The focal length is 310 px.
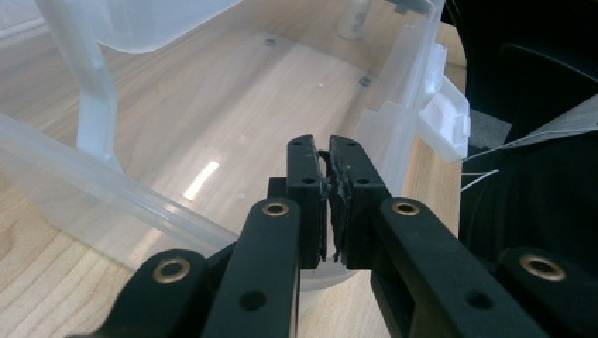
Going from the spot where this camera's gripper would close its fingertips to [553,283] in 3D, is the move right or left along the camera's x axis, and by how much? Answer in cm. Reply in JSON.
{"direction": "right", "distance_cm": 3.6}

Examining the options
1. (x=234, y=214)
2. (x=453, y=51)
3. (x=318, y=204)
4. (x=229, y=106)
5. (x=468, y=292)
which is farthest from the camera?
(x=453, y=51)

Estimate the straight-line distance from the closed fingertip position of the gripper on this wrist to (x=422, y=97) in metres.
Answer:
0.088

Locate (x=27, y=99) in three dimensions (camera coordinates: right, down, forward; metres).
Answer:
(-0.208, -0.054, 0.233)

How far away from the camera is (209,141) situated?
0.794ft

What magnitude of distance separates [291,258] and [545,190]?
286 mm

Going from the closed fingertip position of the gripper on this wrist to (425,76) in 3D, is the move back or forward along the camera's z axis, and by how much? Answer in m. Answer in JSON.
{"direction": "forward", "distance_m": 0.058}

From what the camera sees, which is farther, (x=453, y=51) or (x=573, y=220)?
(x=453, y=51)

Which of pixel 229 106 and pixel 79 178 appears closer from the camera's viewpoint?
pixel 79 178

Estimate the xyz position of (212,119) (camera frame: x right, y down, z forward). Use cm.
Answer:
(-7.3, -4.3, 25.9)

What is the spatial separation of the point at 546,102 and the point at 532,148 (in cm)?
18.9

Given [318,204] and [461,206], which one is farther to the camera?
[461,206]

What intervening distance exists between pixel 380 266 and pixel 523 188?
26.5 cm

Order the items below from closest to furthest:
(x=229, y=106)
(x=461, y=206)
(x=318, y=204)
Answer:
(x=318, y=204) → (x=229, y=106) → (x=461, y=206)

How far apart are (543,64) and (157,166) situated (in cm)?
49.5

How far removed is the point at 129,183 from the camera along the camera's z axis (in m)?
0.092

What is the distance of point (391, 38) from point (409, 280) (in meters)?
0.443

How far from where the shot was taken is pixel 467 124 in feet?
0.666

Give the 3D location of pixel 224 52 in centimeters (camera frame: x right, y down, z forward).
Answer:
(-7.9, -12.5, 32.7)

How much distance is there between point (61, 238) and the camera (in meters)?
0.174

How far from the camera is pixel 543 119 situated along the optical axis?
45.5 centimetres

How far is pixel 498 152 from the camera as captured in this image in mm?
340

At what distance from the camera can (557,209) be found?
23.7cm

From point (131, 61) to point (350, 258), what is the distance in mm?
295

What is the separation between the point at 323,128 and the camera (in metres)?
0.278

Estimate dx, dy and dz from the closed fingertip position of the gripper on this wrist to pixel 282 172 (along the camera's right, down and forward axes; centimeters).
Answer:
(-2.2, 0.1, 12.4)

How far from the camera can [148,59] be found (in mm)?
295
